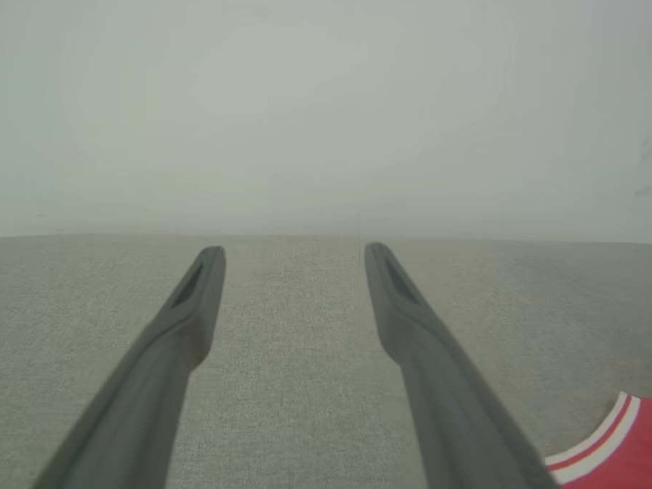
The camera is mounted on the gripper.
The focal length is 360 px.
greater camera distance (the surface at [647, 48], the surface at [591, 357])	the surface at [647, 48]
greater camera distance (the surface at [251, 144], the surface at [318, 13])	the surface at [251, 144]
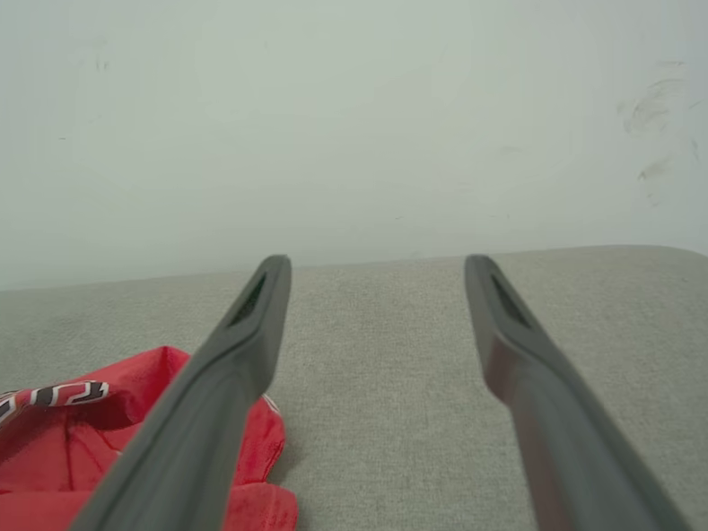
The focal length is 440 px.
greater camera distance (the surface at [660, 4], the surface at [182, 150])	the surface at [182, 150]
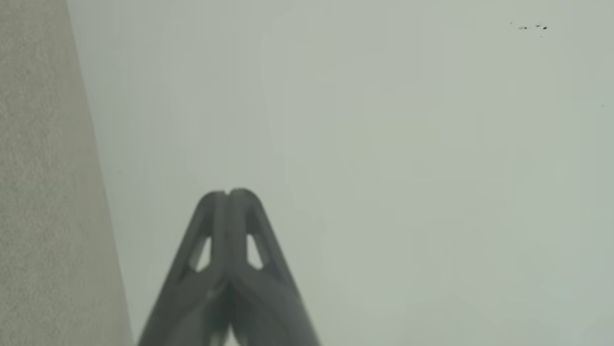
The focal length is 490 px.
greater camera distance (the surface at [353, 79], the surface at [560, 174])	the surface at [560, 174]
